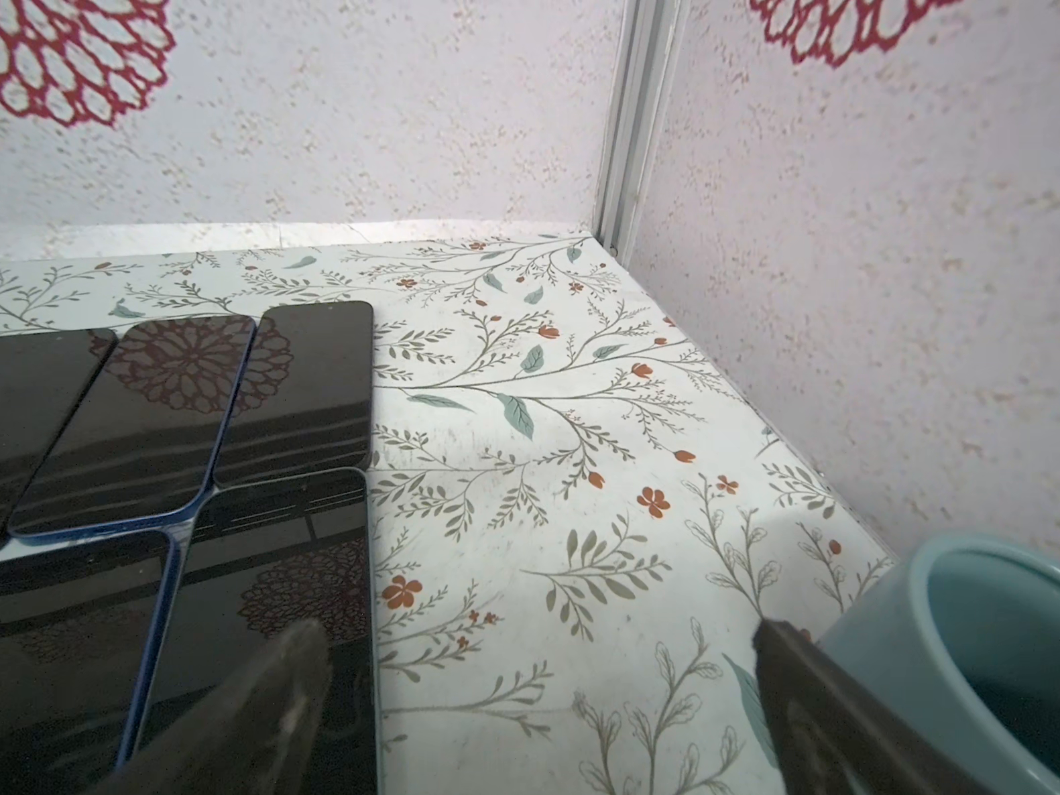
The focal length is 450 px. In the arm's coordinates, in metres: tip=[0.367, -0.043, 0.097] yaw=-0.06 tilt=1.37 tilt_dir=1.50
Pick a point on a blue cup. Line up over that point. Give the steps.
Blue cup: at (1018, 661)
Going straight down, the gripper lands at: (527, 779)
Offset right in the image ≈ 0.167 m
Offset up in the image ≈ 0.025 m
Image right, in the arm's axes = (cos(yaw), sin(yaw)) = (cos(-0.06), sin(-0.06)) = (0.998, -0.060)
Image up, in the arm's axes = (-sin(yaw), cos(yaw)) = (0.060, 0.998)
Move = offset right × image right + offset up × image up = 0.167 × (0.998, -0.060) + 0.025 × (0.060, 0.998) = (0.168, 0.015) m
Goal = tip + move = (0.367, -0.043) + (0.168, 0.015) = (0.535, -0.028) m
Distance to move = √(0.168² + 0.015²) = 0.169 m
Already lined up (within 0.02 m)? 0.169 ≥ 0.02, so no
